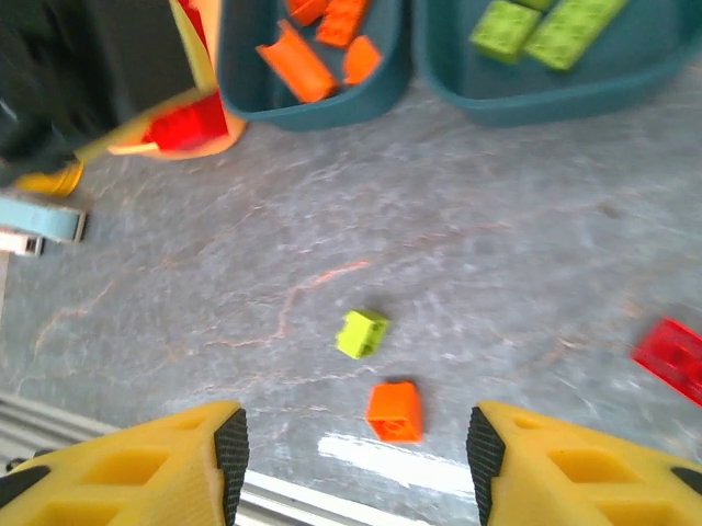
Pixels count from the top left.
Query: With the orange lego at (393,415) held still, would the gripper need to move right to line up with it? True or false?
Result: True.
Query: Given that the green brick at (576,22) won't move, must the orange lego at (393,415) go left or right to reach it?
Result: right
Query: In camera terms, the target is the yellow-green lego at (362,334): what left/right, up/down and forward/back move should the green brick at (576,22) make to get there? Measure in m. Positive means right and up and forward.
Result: (-0.14, -0.21, 0.03)
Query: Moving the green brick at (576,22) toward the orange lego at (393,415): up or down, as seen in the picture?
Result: down
